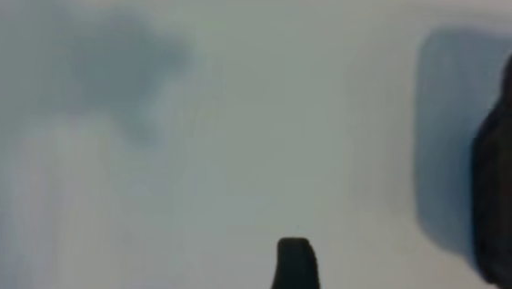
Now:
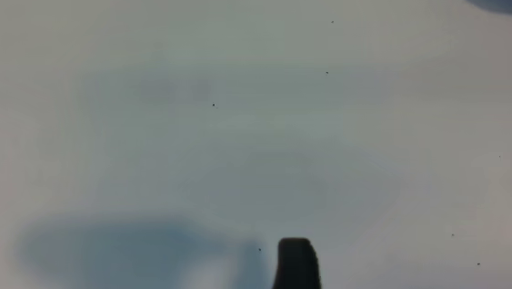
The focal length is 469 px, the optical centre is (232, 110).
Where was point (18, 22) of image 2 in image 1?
out of view
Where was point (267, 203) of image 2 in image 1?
out of view
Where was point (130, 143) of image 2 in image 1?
out of view
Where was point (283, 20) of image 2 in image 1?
[239, 233]
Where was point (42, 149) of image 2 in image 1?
out of view
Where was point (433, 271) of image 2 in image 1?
out of view
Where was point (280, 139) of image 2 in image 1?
out of view
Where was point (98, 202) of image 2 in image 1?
out of view
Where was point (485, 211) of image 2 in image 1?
out of view
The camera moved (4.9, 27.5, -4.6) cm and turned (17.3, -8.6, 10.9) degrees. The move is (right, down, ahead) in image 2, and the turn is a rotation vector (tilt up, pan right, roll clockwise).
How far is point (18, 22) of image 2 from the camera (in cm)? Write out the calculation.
Match in image 1: out of view, so can't triangulate
Estimated depth: about 38.5 cm
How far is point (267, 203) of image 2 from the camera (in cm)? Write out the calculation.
Match in image 1: out of view, so can't triangulate
Estimated depth: about 30.4 cm
